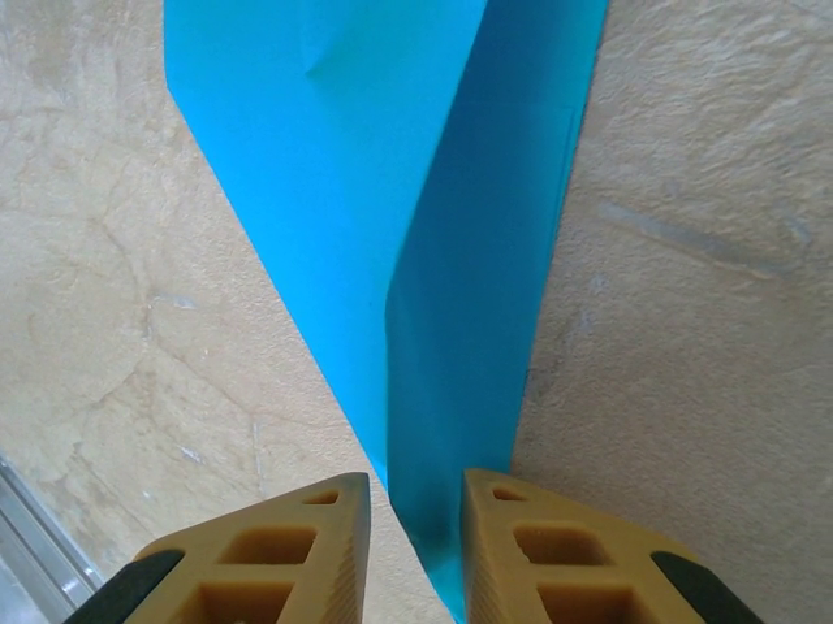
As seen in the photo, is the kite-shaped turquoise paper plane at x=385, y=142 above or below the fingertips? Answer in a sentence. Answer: The kite-shaped turquoise paper plane at x=385, y=142 appears above the fingertips in the photo.
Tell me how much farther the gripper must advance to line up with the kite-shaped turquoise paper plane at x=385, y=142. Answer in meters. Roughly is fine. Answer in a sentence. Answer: Only counting the approach direction, the kite-shaped turquoise paper plane at x=385, y=142 is forward of the fingertip plane by 0.02m.
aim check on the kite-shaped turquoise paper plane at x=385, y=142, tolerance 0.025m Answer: nope
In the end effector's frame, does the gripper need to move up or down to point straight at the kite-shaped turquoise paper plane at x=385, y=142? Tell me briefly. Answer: It's up.
